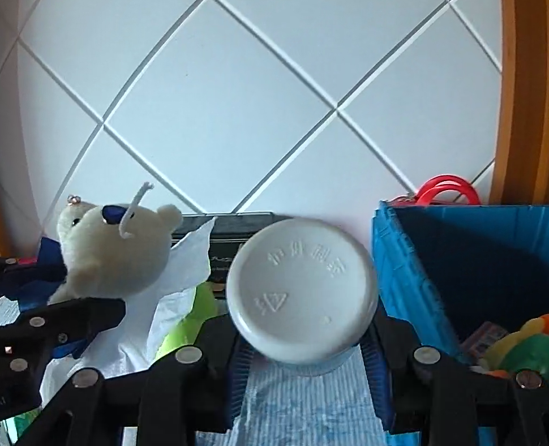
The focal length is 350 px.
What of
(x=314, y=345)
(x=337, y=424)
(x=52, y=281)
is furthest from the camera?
(x=337, y=424)

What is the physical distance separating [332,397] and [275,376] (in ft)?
0.381

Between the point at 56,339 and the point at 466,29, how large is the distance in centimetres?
98.2

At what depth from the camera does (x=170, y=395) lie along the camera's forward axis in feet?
0.219

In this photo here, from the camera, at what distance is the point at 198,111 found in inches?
31.45

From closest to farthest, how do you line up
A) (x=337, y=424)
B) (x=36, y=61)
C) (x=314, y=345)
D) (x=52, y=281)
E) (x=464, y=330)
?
(x=314, y=345) → (x=52, y=281) → (x=337, y=424) → (x=464, y=330) → (x=36, y=61)

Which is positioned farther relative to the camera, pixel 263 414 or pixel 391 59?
pixel 391 59

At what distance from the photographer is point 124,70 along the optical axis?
75.5 centimetres

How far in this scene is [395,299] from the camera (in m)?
0.395

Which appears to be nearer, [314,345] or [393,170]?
[314,345]

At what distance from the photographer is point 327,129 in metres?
0.815

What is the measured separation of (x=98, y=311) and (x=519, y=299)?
0.768 meters

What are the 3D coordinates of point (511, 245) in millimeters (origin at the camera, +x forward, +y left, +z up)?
(575, -467, -53)

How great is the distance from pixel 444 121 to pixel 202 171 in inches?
24.96

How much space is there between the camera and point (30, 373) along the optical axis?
88 mm

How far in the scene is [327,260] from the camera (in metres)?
0.075

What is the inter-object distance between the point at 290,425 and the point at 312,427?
0.123ft

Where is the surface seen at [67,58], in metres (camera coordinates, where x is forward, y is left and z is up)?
(0.733, 0.565, 0.424)

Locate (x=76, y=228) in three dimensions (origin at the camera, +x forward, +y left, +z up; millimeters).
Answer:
(134, 87, -4)

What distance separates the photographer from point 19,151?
2.722 ft

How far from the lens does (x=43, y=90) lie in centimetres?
76.4

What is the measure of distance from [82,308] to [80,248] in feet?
0.090

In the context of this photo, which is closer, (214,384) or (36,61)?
(214,384)
